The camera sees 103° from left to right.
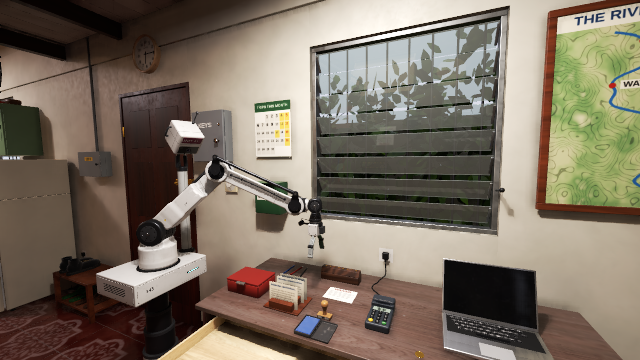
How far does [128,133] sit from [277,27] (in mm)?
1736

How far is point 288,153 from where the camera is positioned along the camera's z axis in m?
1.647

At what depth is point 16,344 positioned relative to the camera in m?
2.009

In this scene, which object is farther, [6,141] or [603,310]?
[6,141]

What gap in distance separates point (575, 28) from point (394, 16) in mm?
756

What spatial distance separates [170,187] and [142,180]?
37.4 centimetres

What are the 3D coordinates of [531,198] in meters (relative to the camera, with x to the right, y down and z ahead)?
(0.967, 0.085, 1.167)

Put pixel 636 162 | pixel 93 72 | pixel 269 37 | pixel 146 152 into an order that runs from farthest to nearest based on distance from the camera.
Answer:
pixel 93 72 → pixel 146 152 → pixel 269 37 → pixel 636 162

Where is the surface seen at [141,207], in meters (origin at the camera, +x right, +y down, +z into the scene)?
(-1.640, 0.253, 2.346)

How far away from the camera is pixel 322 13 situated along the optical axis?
4.913ft

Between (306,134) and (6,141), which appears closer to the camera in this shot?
(306,134)

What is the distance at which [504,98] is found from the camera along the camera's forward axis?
1.191 metres

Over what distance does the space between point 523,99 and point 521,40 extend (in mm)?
259

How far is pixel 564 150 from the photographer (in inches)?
42.83

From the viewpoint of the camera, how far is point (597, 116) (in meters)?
1.037

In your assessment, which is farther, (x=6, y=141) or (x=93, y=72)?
(x=6, y=141)

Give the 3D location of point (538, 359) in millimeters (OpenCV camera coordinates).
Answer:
(713, 586, 834)

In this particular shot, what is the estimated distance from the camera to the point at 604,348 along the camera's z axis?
0.899 meters

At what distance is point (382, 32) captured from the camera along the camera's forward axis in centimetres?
137.9

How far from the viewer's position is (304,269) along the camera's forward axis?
5.122ft

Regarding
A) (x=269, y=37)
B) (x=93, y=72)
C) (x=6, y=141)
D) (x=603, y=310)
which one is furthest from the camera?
(x=6, y=141)

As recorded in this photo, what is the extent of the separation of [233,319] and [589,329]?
143.0 cm

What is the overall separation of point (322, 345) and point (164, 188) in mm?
1919
